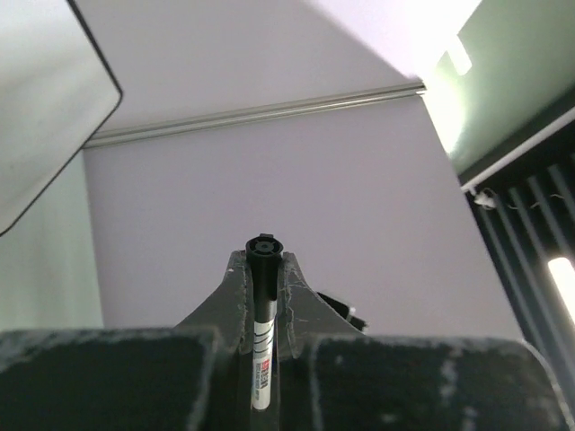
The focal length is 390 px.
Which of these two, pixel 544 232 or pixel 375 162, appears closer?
pixel 375 162

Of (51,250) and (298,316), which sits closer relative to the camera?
(298,316)

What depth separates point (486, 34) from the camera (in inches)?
54.74

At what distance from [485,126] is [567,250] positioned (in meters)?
0.712

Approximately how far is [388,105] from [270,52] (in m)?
0.397

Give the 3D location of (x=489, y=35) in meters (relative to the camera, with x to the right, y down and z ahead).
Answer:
(0.716, -0.641, 1.391)

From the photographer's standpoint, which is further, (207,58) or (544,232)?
(544,232)

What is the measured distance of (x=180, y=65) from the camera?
2.567 ft

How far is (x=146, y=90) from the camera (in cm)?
82.3

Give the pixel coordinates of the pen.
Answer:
(263,314)

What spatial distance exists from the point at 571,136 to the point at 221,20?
5.685 ft

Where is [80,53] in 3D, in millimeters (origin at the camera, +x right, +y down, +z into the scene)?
(-172, -135, 312)

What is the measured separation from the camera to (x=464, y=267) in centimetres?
93.3

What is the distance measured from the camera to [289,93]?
0.980 m

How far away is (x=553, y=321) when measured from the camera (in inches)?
79.46

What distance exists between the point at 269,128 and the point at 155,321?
0.543 meters

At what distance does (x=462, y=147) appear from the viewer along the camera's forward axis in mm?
2108

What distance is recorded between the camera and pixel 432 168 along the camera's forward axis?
1015 mm
